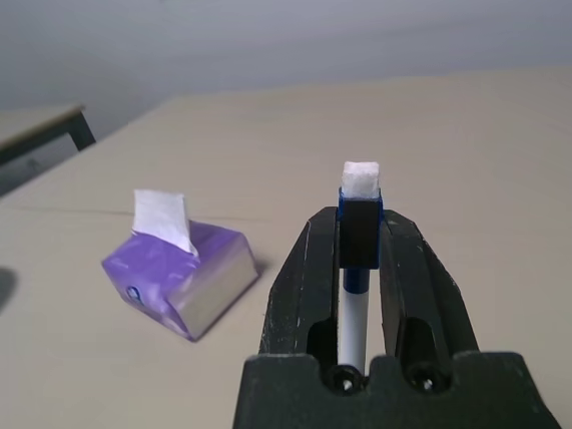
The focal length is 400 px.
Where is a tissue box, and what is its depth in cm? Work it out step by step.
Pixel: (183, 289)
Endpoints: (141, 310), (220, 228)
Size in pixels = √((220 - 141)² + (310 - 228)²) = 114 px
Real size ≈ 10.9 cm
Distance from the camera = focal length · real size / size in pixels = 400 · 10.9 / 114 = 38.2 cm
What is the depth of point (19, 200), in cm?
74.3
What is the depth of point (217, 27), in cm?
153.1
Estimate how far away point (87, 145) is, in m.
1.43
